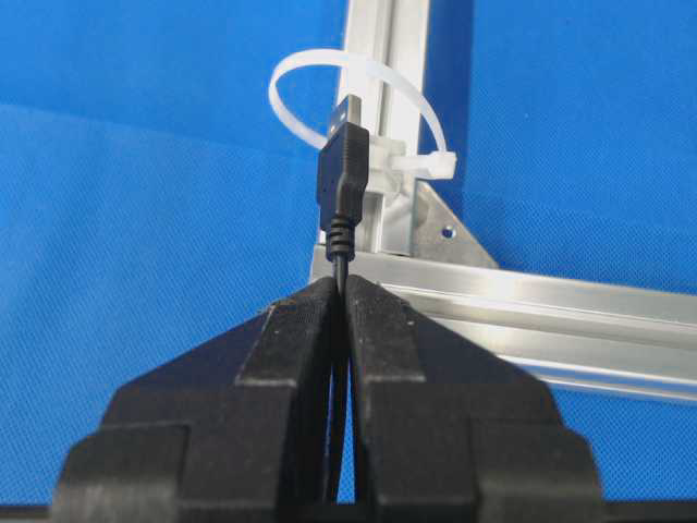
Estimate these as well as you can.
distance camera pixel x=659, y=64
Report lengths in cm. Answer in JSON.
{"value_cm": 29}

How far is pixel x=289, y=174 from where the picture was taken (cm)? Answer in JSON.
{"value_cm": 26}

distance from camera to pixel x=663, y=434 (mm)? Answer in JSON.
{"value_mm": 234}

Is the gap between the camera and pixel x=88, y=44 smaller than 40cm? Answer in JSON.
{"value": true}

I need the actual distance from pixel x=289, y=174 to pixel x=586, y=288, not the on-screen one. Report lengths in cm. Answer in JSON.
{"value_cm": 11}

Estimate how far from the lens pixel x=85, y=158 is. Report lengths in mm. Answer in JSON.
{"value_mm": 255}

